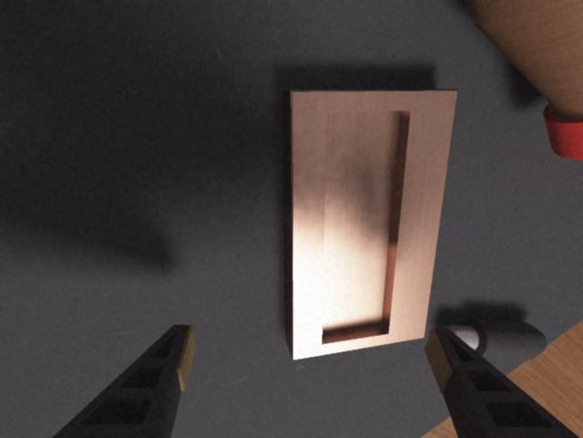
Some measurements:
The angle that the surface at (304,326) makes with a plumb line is 90°.
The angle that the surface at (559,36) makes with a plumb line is 27°.
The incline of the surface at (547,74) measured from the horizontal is 83°.
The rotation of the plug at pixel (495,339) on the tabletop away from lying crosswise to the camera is 12°.
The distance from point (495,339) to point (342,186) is 97 mm.
